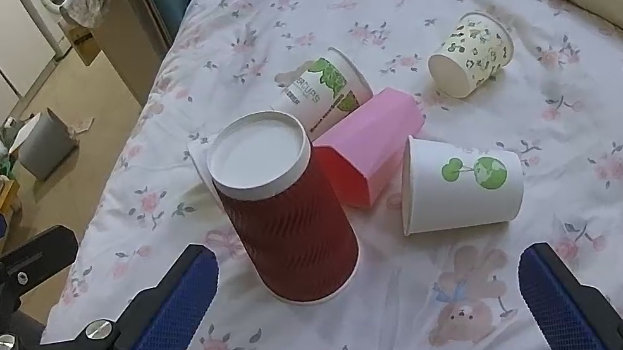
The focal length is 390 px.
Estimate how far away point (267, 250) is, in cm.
22.2
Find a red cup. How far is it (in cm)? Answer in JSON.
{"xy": [298, 232], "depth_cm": 21.6}
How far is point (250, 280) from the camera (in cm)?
28.3
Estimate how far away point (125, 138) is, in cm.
124.3
